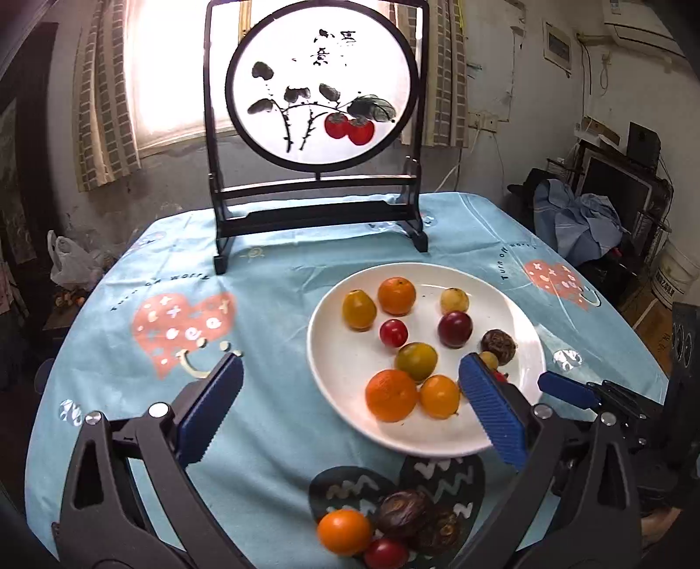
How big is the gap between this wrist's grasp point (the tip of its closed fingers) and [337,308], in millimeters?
173

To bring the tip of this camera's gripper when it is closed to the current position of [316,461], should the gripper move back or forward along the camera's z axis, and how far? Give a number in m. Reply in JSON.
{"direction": "forward", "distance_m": 0.051}

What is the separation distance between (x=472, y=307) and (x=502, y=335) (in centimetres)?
7.1

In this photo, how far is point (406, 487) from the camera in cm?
16.4

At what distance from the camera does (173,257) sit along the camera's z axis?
16.37 inches

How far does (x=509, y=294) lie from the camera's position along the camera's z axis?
1.128 feet

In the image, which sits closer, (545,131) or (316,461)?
(316,461)

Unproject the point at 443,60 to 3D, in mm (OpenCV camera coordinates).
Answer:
(333, -772, 678)

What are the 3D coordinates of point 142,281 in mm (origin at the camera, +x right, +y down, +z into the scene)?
(-340, 6, 345)

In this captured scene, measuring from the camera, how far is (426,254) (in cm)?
45.3

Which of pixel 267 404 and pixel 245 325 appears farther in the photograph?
pixel 245 325

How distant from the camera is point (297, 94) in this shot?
33.9 centimetres

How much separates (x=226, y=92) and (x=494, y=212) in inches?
24.49

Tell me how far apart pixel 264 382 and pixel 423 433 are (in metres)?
0.158

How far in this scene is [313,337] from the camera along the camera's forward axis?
25.3 centimetres

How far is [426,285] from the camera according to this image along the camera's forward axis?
352mm

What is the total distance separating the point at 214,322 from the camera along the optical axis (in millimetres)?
300

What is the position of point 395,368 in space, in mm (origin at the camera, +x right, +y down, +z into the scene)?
(42, 83, 236)

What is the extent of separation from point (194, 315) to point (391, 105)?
0.412 m

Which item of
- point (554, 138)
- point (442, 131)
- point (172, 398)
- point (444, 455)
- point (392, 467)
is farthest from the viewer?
point (554, 138)

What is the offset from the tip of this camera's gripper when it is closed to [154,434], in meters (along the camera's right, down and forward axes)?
(-0.055, 0.010, -0.079)

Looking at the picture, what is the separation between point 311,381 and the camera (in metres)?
0.248

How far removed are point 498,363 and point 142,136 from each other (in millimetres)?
1311

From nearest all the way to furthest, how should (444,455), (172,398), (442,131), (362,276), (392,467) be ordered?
(444,455), (392,467), (172,398), (362,276), (442,131)

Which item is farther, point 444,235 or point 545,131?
point 545,131

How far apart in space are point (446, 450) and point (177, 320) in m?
0.329

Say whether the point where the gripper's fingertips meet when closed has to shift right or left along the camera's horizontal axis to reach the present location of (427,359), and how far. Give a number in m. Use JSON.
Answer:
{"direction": "right", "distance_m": 0.070}
